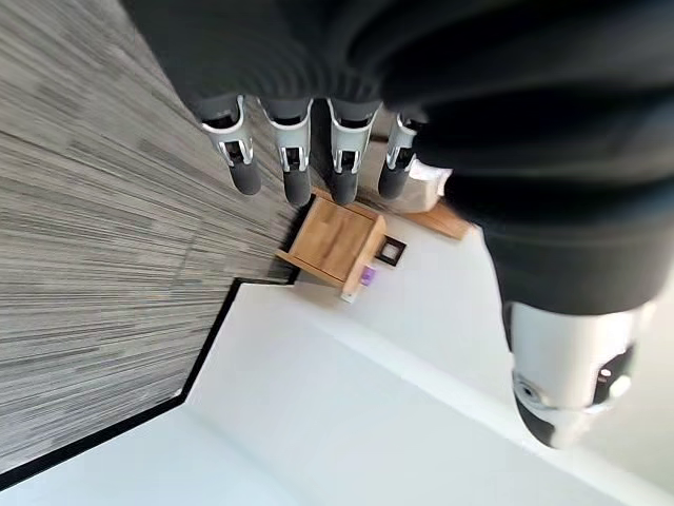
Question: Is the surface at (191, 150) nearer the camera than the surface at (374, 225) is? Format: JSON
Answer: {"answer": true}

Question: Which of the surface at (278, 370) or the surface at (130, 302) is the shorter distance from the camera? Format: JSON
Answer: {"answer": "surface at (130, 302)"}

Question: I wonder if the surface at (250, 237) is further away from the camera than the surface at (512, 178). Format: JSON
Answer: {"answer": true}

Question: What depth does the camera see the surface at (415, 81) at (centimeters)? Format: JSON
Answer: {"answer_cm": 5.8}

